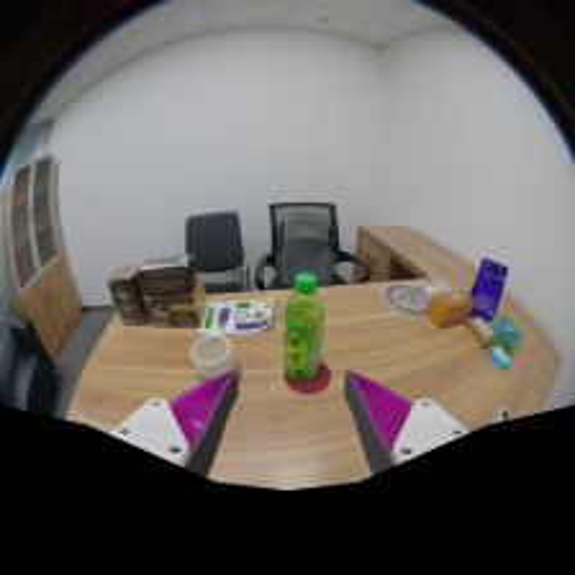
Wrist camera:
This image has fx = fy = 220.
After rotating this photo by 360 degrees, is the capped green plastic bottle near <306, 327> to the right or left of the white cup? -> Right.
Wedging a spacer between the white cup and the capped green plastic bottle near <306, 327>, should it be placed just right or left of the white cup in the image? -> Right.
